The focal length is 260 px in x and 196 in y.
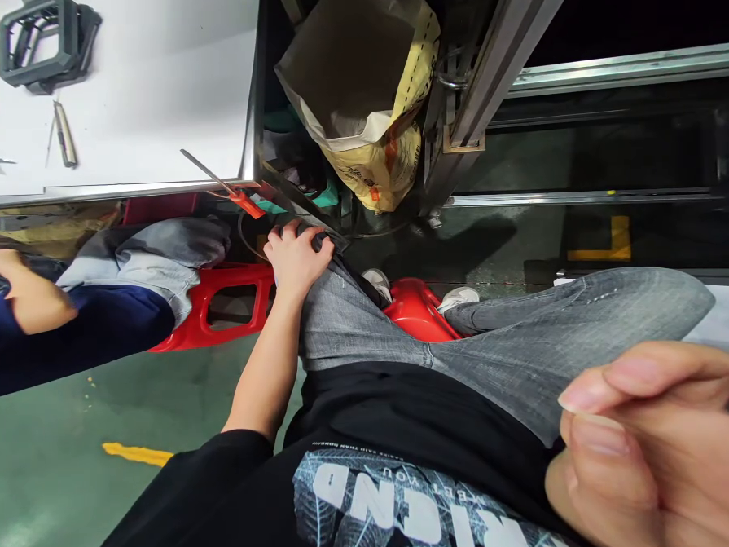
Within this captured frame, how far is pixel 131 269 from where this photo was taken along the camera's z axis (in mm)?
559

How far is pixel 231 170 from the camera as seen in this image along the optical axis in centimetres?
27.1

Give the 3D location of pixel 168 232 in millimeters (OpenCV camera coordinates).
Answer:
(-509, -141, 613)

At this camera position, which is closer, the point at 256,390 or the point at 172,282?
the point at 256,390

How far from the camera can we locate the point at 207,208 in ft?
3.518

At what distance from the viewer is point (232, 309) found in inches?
46.88

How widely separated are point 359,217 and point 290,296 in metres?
0.749

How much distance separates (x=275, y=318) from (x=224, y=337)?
552 millimetres

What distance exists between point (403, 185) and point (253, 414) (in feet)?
2.893

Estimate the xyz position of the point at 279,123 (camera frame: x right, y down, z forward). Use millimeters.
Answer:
(-281, -662, 786)

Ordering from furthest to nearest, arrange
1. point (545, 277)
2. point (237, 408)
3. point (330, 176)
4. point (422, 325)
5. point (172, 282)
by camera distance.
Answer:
point (545, 277), point (330, 176), point (172, 282), point (422, 325), point (237, 408)

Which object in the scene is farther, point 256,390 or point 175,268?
point 175,268

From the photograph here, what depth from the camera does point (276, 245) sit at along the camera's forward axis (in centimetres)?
40.9

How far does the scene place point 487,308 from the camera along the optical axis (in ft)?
2.003

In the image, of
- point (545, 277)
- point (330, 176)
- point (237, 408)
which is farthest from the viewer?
point (545, 277)

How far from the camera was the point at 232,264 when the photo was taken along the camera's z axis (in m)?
1.018

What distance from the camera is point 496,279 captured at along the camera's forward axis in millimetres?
1019

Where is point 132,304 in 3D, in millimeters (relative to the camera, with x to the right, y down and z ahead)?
(-513, 92, 525)

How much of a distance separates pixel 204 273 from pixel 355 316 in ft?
2.493

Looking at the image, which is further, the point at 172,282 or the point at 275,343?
the point at 172,282

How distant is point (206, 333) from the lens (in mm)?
761

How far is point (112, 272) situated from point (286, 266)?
57.6 cm

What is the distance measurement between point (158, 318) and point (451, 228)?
1009mm
